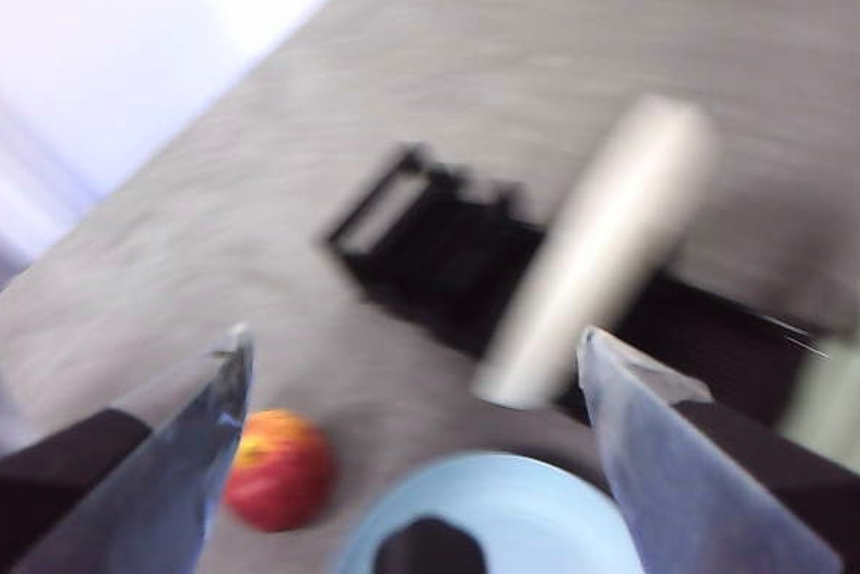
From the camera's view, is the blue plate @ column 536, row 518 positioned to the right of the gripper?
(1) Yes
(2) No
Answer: 1
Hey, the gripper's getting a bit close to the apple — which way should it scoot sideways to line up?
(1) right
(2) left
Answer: 2
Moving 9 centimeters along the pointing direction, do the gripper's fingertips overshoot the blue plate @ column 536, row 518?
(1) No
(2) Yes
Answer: 1
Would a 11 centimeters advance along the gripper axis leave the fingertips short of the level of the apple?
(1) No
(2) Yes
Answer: 2
